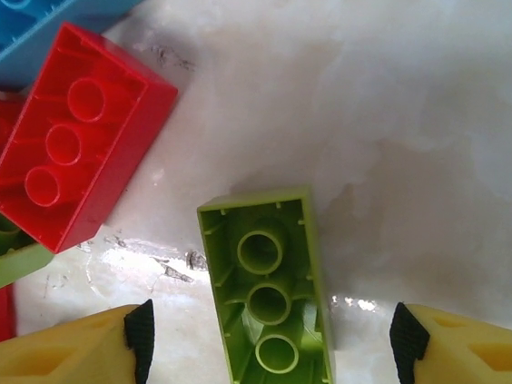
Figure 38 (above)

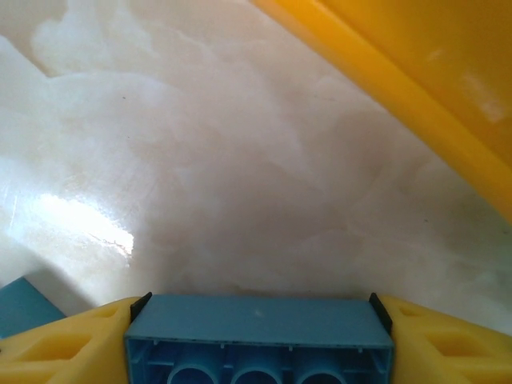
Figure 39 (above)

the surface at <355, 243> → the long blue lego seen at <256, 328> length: 3.8 centimetres.
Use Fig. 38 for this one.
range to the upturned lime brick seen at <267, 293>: 11.7 centimetres.
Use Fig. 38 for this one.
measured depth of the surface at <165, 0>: 11.8 centimetres.
